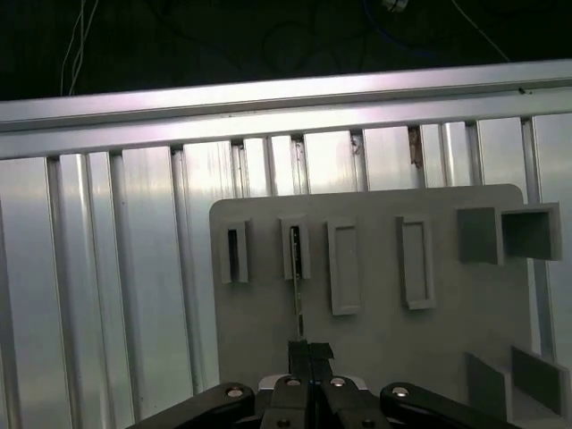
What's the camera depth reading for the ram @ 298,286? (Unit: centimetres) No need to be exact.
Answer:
Approx. 22 centimetres
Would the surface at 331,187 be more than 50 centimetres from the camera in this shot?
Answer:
No
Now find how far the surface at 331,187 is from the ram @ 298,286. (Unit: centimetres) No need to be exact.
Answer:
Approx. 7 centimetres
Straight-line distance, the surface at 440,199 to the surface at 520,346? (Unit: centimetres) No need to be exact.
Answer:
Approx. 11 centimetres
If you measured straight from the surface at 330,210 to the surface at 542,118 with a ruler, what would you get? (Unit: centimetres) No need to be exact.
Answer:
Approx. 16 centimetres
